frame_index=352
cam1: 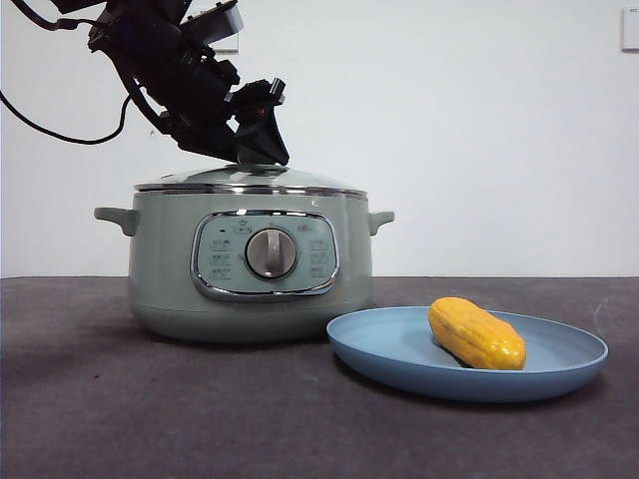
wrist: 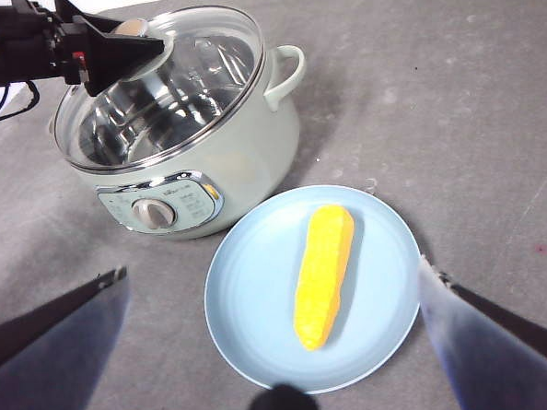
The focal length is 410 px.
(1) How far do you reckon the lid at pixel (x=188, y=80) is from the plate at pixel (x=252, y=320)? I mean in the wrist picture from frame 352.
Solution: A string stretched from the lid at pixel (x=188, y=80) to the plate at pixel (x=252, y=320) would measure 31.9 cm.
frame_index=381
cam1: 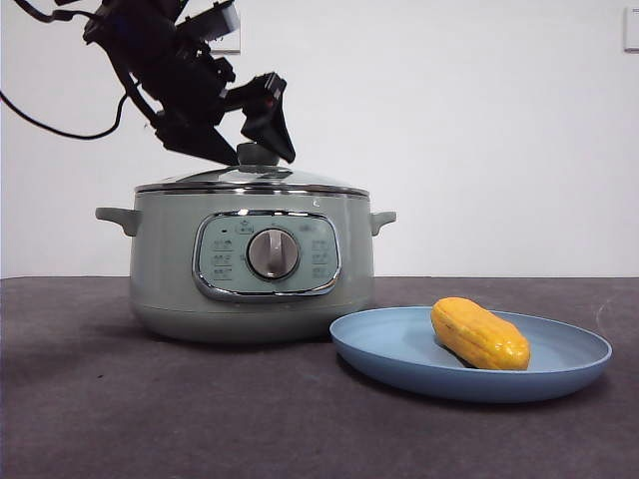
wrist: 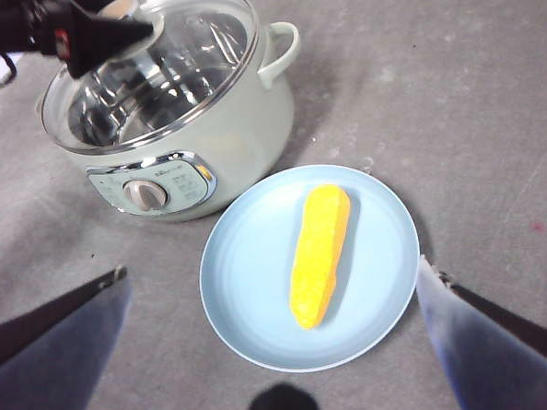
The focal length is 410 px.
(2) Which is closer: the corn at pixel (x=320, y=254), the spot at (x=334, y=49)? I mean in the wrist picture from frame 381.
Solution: From the camera's viewpoint, the closer of the corn at pixel (x=320, y=254) and the spot at (x=334, y=49) is the corn at pixel (x=320, y=254).
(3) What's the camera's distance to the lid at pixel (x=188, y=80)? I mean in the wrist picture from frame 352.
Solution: The camera is separated from the lid at pixel (x=188, y=80) by 53.5 cm.
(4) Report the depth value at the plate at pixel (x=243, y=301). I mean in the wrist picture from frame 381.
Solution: The estimated depth of the plate at pixel (x=243, y=301) from the camera is 38.5 cm.
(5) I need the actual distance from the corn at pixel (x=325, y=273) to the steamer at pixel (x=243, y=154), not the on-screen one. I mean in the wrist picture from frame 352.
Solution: distance from the corn at pixel (x=325, y=273) to the steamer at pixel (x=243, y=154) is roughly 13.6 cm
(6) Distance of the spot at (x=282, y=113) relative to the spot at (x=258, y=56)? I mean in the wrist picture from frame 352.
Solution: The estimated distance from the spot at (x=282, y=113) to the spot at (x=258, y=56) is 6.0 cm.
